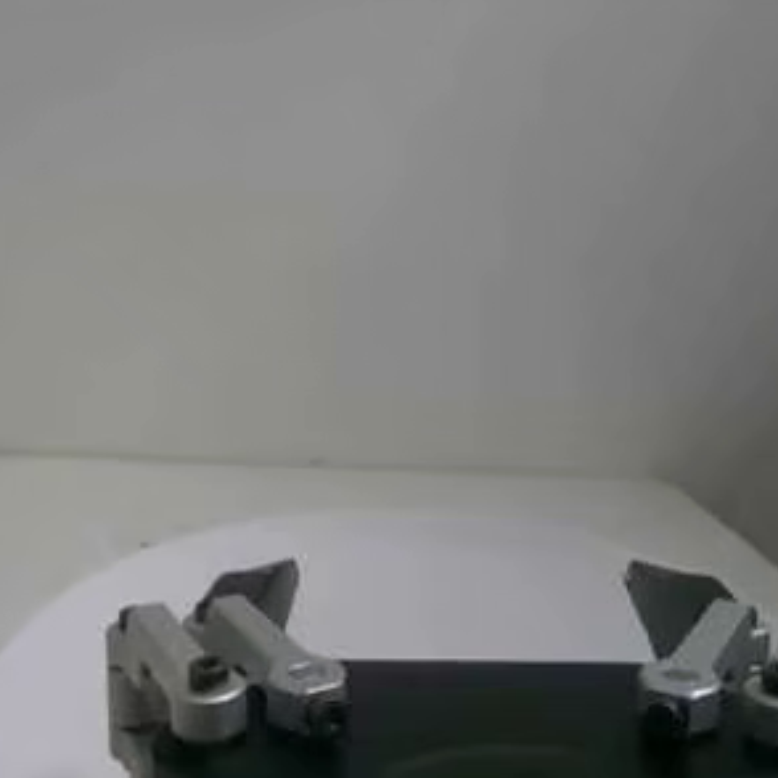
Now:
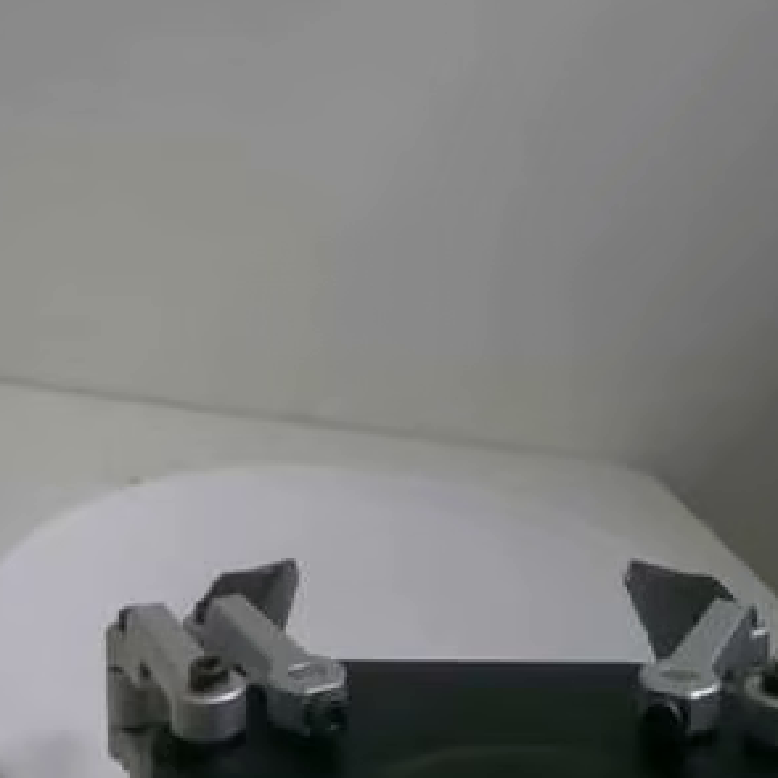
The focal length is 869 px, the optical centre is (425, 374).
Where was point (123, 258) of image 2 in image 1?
[115, 317]
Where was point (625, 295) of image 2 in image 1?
[629, 306]
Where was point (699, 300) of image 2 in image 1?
[705, 304]
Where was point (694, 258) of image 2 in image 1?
[695, 262]
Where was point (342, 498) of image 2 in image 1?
[358, 543]
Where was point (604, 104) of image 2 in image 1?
[588, 116]
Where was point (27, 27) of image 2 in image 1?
[0, 96]
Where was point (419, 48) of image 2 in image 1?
[395, 79]
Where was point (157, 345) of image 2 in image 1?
[158, 402]
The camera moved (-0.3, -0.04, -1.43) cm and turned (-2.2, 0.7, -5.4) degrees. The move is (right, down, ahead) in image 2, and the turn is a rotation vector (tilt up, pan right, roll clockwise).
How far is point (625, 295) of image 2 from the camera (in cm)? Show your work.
In image 1: (629, 306)
Lens distortion: small
Without the rotation = (629, 306) rotated by (2.2, -0.7, 5.4) degrees = (626, 292)
Shift in y = 292 − 295 = -3 px, too small to triangulate
Depth ≈ 65.2 cm
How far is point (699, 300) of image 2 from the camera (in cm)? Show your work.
In image 1: (705, 304)
Lens distortion: small
Without the rotation = (705, 304) rotated by (2.2, -0.7, 5.4) degrees = (701, 297)
Shift in y = 297 − 300 = -3 px, too small to triangulate
Depth ≈ 66.1 cm
